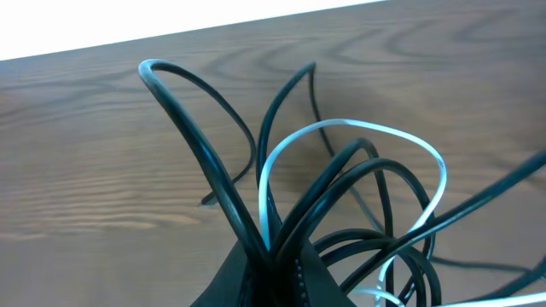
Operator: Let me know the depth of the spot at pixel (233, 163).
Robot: Roughly 38.9cm.
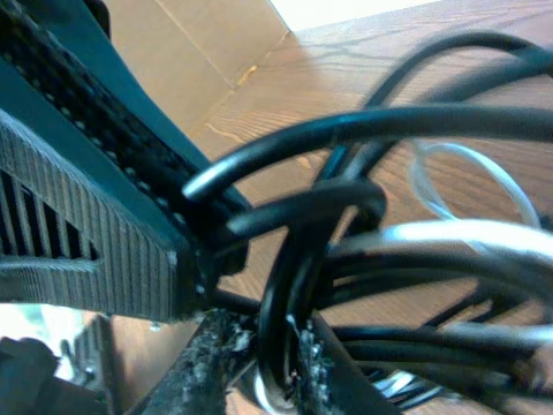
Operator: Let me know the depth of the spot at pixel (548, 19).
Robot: Roughly 42.0cm.
